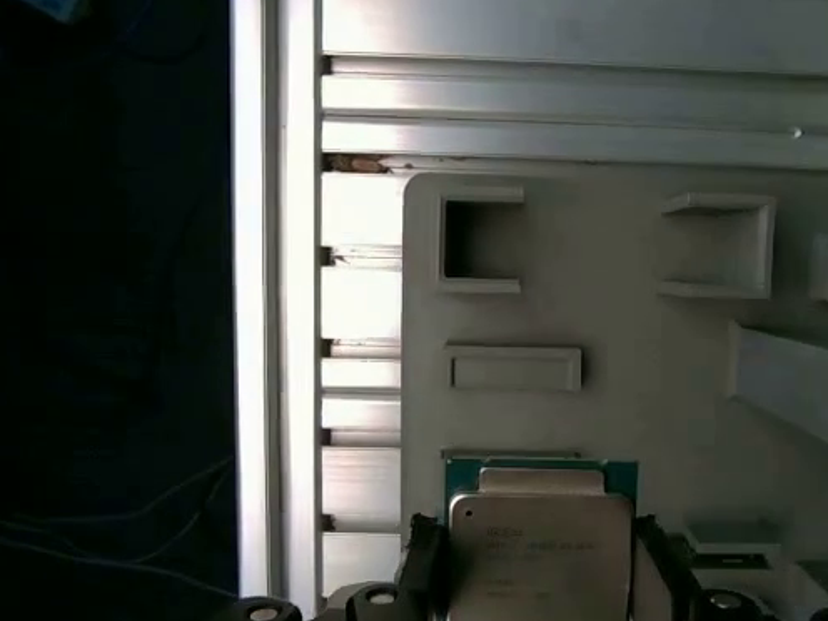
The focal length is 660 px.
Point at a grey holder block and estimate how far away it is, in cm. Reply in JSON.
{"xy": [732, 269], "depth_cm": 26.7}
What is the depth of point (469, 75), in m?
0.28
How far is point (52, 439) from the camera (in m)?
1.13
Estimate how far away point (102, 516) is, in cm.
114.7
